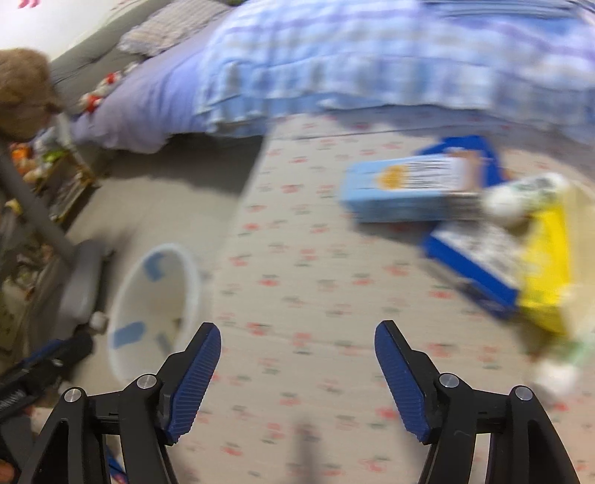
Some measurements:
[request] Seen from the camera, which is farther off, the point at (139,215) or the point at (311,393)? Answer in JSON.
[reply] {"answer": "point at (139,215)"}
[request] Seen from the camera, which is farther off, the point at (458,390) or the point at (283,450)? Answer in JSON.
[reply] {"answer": "point at (283,450)"}
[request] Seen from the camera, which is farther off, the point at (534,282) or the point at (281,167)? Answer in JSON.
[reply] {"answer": "point at (281,167)"}
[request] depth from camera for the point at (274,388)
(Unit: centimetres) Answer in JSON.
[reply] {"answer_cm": 20.2}
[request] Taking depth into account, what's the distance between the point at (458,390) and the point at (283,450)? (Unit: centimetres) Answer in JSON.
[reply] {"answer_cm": 17.3}
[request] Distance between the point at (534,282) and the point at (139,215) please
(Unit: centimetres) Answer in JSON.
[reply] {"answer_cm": 113.5}
